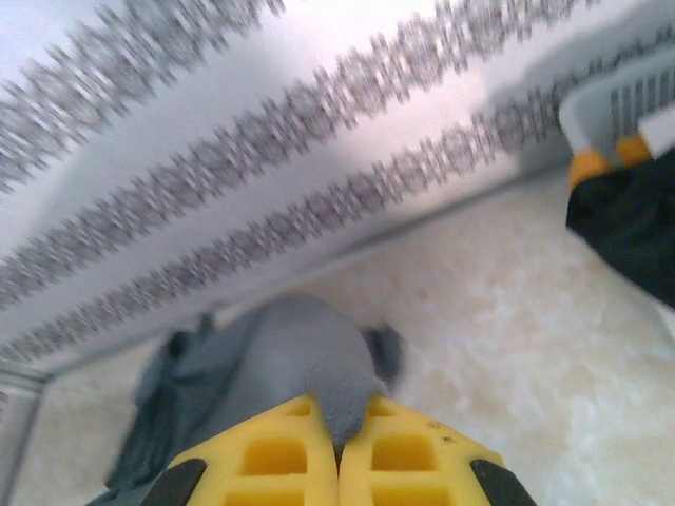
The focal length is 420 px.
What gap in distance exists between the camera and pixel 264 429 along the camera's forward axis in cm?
7.4

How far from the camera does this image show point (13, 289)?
1.934ft

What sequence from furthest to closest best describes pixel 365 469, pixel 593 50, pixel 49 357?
pixel 49 357 > pixel 593 50 > pixel 365 469

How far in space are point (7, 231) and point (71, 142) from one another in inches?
7.10

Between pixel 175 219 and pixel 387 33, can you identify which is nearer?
pixel 387 33

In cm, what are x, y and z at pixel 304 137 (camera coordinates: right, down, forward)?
(-3.5, -12.7, 44.0)

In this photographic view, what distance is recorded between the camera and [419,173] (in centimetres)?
49.8

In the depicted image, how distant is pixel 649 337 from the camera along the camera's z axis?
362mm

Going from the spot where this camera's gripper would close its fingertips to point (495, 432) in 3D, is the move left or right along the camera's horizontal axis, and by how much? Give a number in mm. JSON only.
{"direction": "right", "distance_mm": 146}

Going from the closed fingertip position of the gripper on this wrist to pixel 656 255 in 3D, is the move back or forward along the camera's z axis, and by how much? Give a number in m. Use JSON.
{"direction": "forward", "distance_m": 0.184}

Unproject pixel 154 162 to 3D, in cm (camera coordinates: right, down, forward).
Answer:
(-19.7, -10.2, 44.4)

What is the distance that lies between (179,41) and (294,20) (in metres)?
0.099

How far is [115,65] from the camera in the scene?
35.7cm

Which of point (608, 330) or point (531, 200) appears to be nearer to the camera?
point (608, 330)

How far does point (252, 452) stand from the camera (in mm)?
71

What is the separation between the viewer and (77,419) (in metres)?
0.684

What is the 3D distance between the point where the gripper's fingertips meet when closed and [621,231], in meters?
0.290

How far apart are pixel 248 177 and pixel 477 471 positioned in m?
0.450

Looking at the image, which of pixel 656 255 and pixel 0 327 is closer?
pixel 656 255

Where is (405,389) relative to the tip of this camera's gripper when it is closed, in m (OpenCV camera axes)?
(0.072, 0.107, 0.352)

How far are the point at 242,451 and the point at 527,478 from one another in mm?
373

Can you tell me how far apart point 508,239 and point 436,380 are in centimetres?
17.9

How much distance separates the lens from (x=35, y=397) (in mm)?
777

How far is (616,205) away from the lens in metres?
0.300

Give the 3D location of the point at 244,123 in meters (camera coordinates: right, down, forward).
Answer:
(-0.094, -0.135, 0.418)

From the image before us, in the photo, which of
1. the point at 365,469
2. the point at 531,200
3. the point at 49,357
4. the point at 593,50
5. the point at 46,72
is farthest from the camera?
the point at 49,357

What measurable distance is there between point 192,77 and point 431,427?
1.272ft
